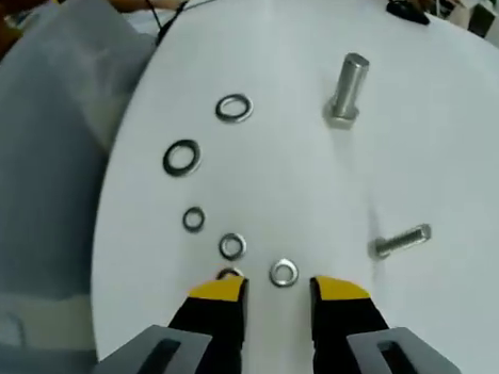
**Question:** What's the depth to the small washer near (x=284, y=273)? No need to be exact. Answer in a sentence.
**Answer:** Relative to the camera, the small washer near (x=284, y=273) sits at a depth of 139 mm.

**Question:** Jaw opening for the small washer near (x=284, y=273)? No need to be exact. Answer in a sentence.
**Answer:** Edge to edge, the small washer near (x=284, y=273) spans 19 mm.

